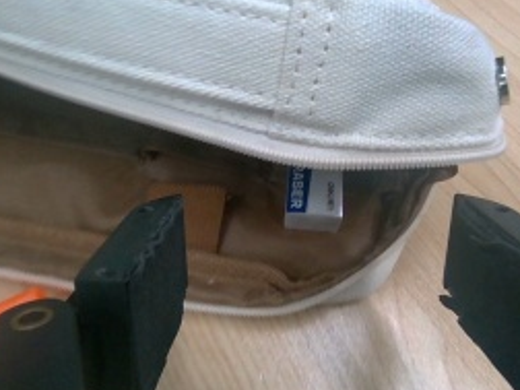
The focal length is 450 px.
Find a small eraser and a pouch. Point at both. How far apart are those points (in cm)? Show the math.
Small eraser: pixel (312, 197), depth ≈ 14.0 cm
Pouch: pixel (73, 85), depth ≈ 10.8 cm
Offset across the image ≈ 6.6 cm
Depth offset = 14.0 - 10.8 = 3.2 cm
Straight-line distance = sqrt(offset across the image^2 + depth offset^2) = sqrt(6.6^2 + 3.2^2) = 7.3 cm
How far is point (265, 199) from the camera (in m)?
0.150
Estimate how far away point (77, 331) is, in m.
0.063
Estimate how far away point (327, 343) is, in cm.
14.1
